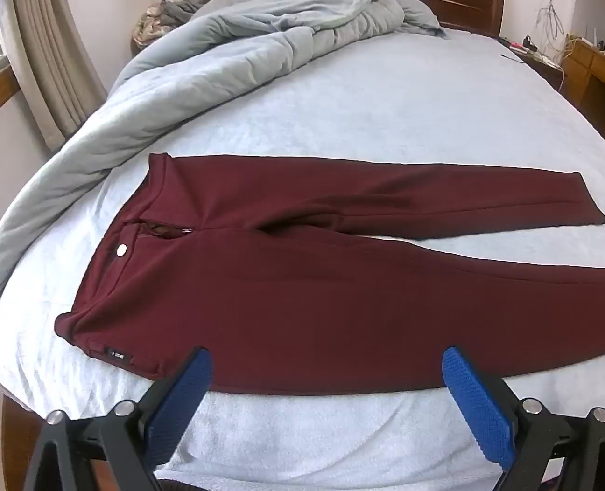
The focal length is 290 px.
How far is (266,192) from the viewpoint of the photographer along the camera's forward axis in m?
0.432

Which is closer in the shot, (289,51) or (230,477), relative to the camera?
(230,477)

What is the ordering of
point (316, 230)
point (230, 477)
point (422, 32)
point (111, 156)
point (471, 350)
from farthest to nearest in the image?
point (422, 32) → point (111, 156) → point (316, 230) → point (471, 350) → point (230, 477)

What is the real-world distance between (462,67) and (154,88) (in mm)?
977

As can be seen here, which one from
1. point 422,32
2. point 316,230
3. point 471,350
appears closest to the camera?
point 471,350

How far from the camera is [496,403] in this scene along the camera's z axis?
0.063 m

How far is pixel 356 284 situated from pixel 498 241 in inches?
9.08

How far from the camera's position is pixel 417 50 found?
86.9 centimetres

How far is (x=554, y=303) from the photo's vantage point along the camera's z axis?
0.266 meters

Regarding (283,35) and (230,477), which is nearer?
(230,477)

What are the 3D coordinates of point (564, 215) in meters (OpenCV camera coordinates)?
(0.460, -0.065, 0.352)

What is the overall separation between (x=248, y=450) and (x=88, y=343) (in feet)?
0.785

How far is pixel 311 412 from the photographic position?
24.6 cm

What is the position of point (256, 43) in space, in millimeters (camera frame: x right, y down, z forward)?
(-152, -616, 716)

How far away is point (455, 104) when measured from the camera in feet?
1.998

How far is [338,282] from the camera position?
32.8 centimetres

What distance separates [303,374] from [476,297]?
0.716 ft

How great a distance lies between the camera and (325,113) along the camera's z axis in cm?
60.8

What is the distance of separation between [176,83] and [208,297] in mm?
563

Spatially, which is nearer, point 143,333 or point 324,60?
point 143,333

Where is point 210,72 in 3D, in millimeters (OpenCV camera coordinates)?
(-240, -441, 614)

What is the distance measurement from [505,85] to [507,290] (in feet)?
2.829

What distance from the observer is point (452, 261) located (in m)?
0.330
